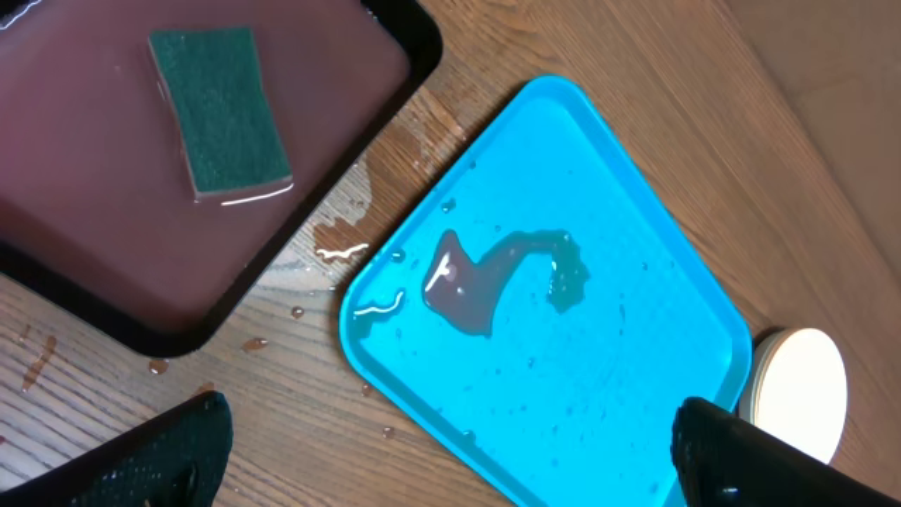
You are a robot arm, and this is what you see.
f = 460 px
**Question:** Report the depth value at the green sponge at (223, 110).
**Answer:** around 25.7 cm

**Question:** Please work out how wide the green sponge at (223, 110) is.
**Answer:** around 4.8 cm

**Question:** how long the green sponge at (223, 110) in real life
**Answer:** around 9.0 cm

